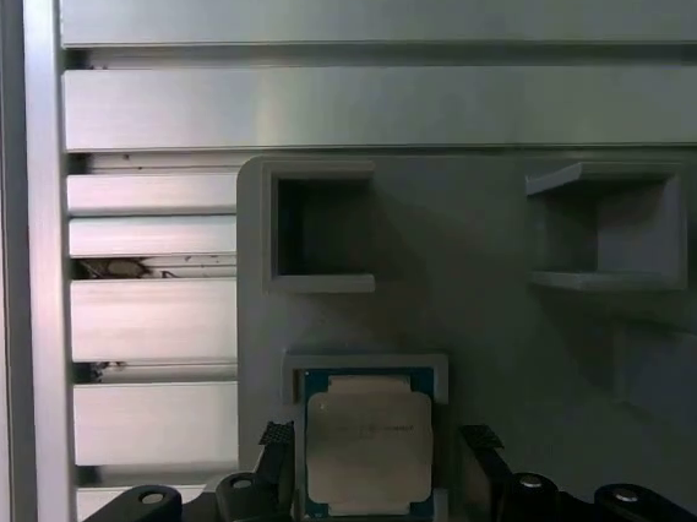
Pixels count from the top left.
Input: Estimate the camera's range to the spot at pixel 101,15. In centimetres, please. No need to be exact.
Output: 18 cm
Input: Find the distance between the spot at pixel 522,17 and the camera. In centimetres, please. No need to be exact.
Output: 18 cm
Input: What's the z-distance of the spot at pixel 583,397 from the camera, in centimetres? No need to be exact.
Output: 18 cm
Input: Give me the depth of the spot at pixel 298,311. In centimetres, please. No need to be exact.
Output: 18 cm
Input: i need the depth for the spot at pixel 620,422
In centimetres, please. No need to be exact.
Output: 18 cm
